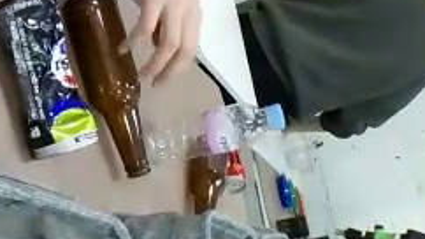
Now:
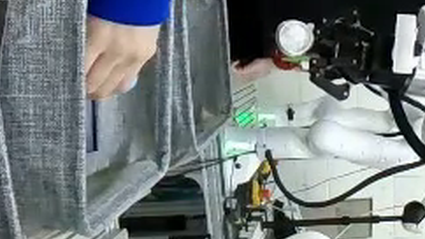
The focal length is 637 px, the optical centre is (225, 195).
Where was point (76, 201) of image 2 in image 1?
out of view
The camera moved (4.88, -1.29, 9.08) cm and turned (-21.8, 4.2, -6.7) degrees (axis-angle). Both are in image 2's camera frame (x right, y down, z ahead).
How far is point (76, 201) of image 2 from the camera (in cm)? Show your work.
In image 1: out of view, so can't triangulate
Depth by eye ≈ 43.7 cm
